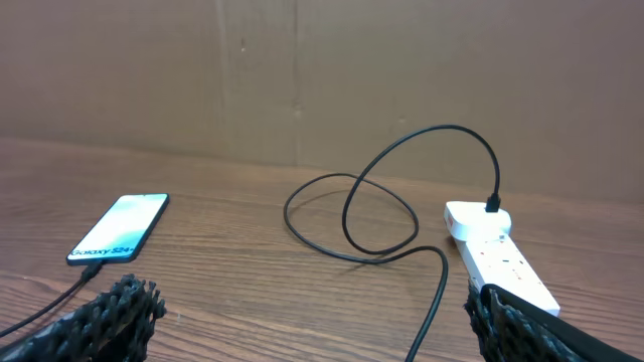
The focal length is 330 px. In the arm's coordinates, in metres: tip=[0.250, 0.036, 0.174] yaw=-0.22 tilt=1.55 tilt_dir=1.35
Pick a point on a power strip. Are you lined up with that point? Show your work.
Power strip: at (497, 265)
Spot straight below the gripper: below the image
Gap right in the image: about 0.200 m
Gap up in the image: about 0.209 m
Image right, in the arm's axes = (cos(yaw), sin(yaw)) = (cos(-0.22), sin(-0.22)) = (0.976, -0.218)
Image up, in the arm's axes = (-sin(yaw), cos(yaw)) = (0.218, 0.976)
Move = gap right * image right + gap up * image up = 0.200 * (0.976, -0.218) + 0.209 * (0.218, 0.976) = (0.241, 0.160) m
Goal = tip + move = (0.250, 0.036) + (0.241, 0.160) = (0.491, 0.196) m
Length of the move = sqrt(0.241^2 + 0.160^2) = 0.289 m
Lined up (within 0.02 m)? 0.289 >= 0.02, so no
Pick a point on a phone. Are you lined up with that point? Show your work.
Phone: at (113, 242)
Spot straight below the gripper: below the image
Gap right in the image: about -0.250 m
Gap up in the image: about 0.256 m
Image right, in the arm's axes = (cos(yaw), sin(yaw)) = (cos(-0.22), sin(-0.22)) = (0.976, -0.218)
Image up, in the arm's axes = (-sin(yaw), cos(yaw)) = (0.218, 0.976)
Move = gap right * image right + gap up * image up = -0.250 * (0.976, -0.218) + 0.256 * (0.218, 0.976) = (-0.188, 0.304) m
Goal = tip + move = (0.250, 0.036) + (-0.188, 0.304) = (0.062, 0.340) m
Length of the move = sqrt((-0.188)^2 + 0.304^2) = 0.357 m
Lined up (within 0.02 m)? 0.357 >= 0.02, so no
